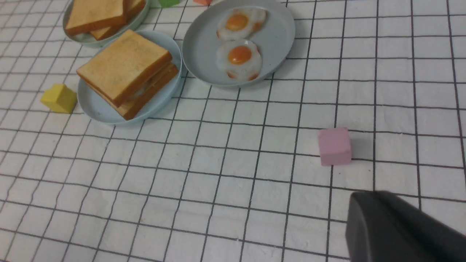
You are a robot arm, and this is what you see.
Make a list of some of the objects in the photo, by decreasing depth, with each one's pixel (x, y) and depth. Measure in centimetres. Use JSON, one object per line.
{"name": "gray plate", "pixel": [86, 39], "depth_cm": 61.4}
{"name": "light blue plate", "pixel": [94, 106], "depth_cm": 54.7}
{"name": "fried egg", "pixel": [238, 24], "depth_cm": 54.4}
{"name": "yellow block", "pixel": [59, 98], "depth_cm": 54.0}
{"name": "gray plate", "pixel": [275, 40], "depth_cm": 52.3}
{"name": "fried egg", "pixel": [241, 59], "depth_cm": 51.0}
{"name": "pink block", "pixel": [334, 145], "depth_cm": 38.1}

